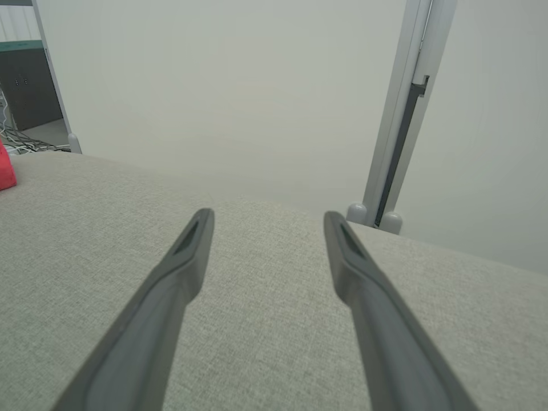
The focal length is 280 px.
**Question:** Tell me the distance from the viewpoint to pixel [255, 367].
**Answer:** Somewhere near 0.161m.

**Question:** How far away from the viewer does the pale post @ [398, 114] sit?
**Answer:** Approximately 0.490m.

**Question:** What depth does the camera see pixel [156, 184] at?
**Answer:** Pixel [156, 184] sits about 0.378m away.

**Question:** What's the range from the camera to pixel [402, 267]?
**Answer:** 0.254m, roughly.

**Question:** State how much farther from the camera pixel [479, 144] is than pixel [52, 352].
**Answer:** Around 0.289m deeper.

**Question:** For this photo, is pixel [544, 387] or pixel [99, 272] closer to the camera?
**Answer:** The closer one is pixel [544, 387].

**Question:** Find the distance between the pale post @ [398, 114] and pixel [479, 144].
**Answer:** Somewhere around 0.137m.

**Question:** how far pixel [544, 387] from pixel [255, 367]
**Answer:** I'd say 0.175m.

